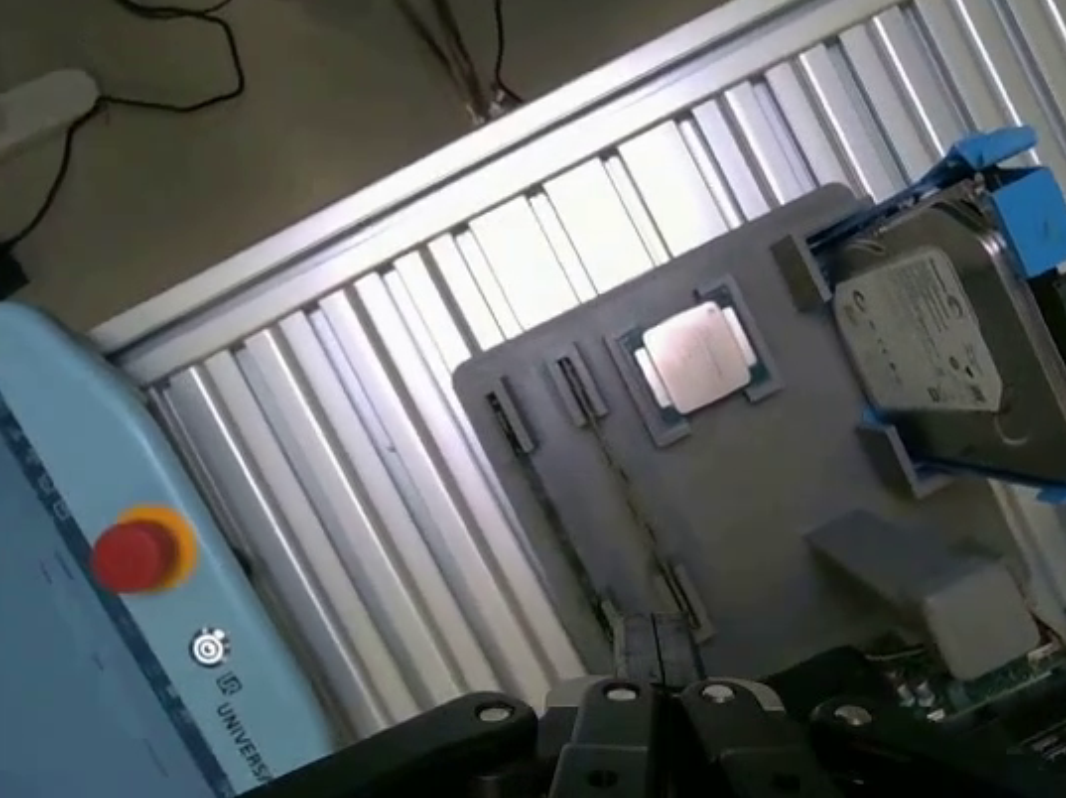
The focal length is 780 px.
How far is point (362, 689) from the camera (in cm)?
37.5
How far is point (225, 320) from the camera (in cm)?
37.0
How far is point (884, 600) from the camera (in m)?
0.267
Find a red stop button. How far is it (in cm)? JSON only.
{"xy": [137, 552], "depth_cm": 31.2}
